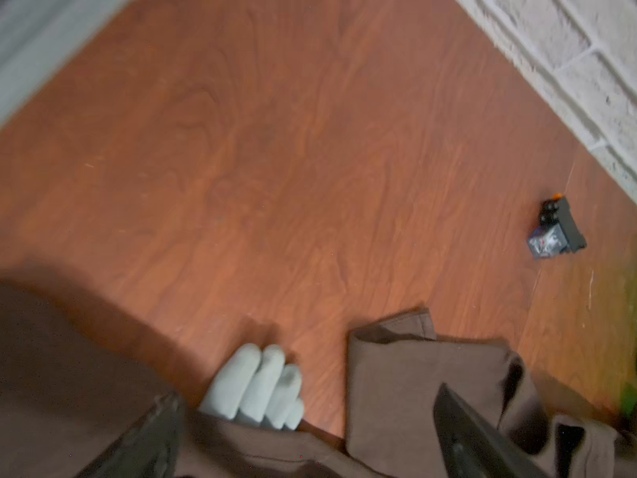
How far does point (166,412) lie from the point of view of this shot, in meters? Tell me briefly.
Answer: Seen from the camera, point (166,412) lies at a depth of 0.080 m.
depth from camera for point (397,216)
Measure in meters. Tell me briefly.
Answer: The estimated depth of point (397,216) from the camera is 0.288 m.
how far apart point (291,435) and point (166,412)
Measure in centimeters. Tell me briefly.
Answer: The straight-line distance between point (291,435) and point (166,412) is 16.6 cm.
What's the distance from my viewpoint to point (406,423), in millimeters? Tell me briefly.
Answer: The depth of point (406,423) is 258 mm.
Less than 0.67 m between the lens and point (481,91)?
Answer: Yes
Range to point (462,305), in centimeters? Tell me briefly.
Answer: From where the picture was taken, point (462,305) is about 30.4 cm away.
